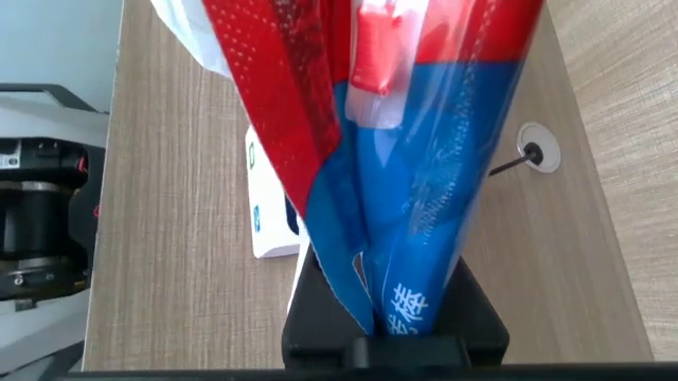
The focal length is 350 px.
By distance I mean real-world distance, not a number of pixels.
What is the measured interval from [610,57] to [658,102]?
74 mm

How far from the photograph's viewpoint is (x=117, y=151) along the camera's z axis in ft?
0.764

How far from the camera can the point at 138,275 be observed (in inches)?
8.51

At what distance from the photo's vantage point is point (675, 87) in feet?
1.067

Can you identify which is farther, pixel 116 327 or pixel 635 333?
pixel 635 333

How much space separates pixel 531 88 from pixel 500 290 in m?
0.240

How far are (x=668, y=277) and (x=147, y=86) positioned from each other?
18.99 inches

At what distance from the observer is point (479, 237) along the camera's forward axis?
0.313 m

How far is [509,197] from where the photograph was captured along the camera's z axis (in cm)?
33.9

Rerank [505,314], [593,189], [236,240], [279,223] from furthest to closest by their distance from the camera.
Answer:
[593,189] → [505,314] → [236,240] → [279,223]

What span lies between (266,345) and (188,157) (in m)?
0.141

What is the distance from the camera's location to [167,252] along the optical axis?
0.739 ft

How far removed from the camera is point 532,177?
1.169 feet

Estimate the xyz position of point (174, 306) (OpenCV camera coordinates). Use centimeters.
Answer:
(-10.2, 7.4, 21.8)

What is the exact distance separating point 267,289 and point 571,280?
290 millimetres

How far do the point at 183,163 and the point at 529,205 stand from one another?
31.7 centimetres

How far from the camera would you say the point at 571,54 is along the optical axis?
419 millimetres

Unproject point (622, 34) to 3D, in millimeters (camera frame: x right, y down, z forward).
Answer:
(305, -165, 368)

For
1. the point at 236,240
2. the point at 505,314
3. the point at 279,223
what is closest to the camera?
the point at 279,223

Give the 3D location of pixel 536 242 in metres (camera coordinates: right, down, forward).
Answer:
(0.192, 0.052, 0.332)

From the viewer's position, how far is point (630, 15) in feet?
1.189

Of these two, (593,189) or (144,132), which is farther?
(593,189)

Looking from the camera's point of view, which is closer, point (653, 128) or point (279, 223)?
point (279, 223)
